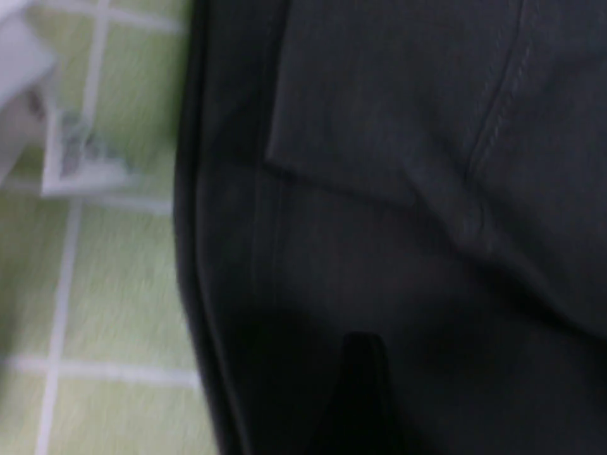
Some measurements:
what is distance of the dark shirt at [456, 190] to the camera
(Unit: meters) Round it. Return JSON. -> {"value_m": 0.14}
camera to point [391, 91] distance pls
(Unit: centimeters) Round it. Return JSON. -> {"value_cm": 13}
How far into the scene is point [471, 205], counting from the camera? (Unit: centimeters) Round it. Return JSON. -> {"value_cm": 14}
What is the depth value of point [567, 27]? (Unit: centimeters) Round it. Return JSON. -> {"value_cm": 14}
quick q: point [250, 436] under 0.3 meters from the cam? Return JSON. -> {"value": true}
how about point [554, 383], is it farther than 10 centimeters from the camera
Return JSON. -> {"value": true}
